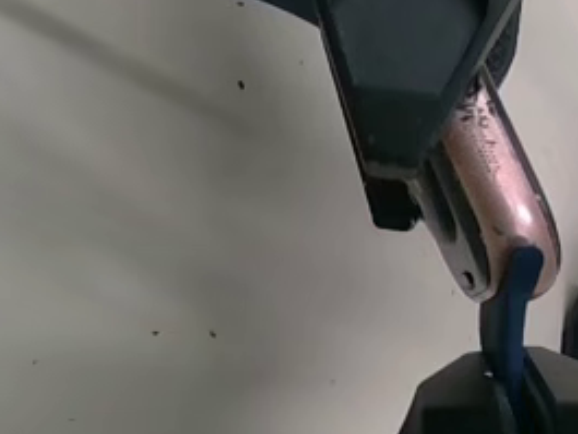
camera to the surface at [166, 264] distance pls Roughly 15.9 cm.
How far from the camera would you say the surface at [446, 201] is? Roughly 9.6 cm.
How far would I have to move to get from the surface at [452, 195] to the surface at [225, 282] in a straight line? Roughly 7.8 cm.
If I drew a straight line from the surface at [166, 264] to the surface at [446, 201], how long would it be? Roughly 7.5 cm.
